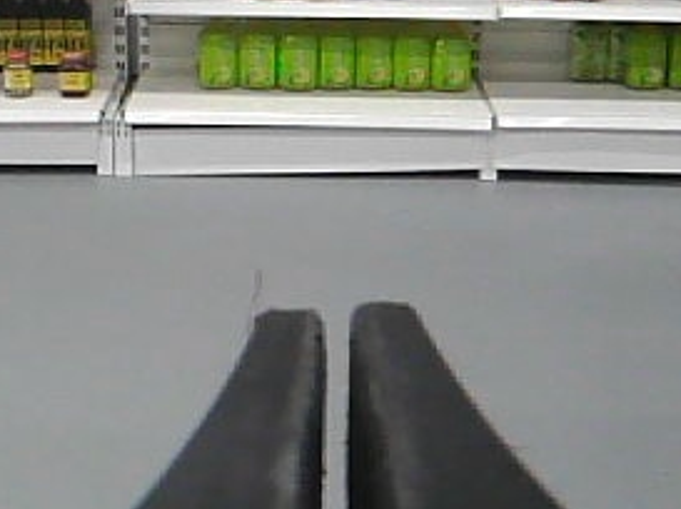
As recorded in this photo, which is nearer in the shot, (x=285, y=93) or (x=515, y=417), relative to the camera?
(x=515, y=417)

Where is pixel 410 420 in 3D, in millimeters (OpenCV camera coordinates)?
(5, 13, 97)

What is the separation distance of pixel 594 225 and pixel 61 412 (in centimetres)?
117.6

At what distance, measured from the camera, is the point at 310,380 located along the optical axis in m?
0.103

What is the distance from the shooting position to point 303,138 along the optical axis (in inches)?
115.94

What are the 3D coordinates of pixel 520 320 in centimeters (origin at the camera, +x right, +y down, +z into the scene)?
(31.7, 11.5, 223.5)

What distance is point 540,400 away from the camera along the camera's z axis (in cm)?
200.7

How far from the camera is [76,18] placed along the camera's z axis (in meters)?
3.057

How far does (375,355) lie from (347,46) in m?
2.961

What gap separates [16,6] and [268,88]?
2.205 feet

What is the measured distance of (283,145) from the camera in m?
2.949

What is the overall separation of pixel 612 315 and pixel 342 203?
31.12 inches

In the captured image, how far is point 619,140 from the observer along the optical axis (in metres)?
2.791

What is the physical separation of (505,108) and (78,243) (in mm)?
991

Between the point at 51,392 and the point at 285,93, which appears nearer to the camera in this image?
the point at 51,392

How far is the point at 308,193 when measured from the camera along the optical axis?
290.0 centimetres

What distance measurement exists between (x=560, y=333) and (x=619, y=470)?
15.37 inches

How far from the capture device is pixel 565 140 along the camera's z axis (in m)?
2.774

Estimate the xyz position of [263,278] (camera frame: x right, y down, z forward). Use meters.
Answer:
(-0.155, 0.046, 2.471)

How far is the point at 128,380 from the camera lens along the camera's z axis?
209.2cm
